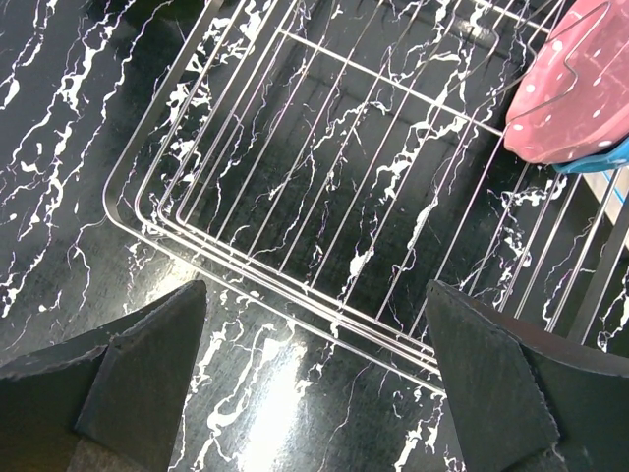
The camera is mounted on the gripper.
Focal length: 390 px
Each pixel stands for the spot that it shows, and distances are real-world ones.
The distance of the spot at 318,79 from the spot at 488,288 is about 0.249 m.
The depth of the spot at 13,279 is 0.347 m.
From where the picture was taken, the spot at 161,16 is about 0.373 m away.
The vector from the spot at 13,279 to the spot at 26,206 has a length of 0.068 m.
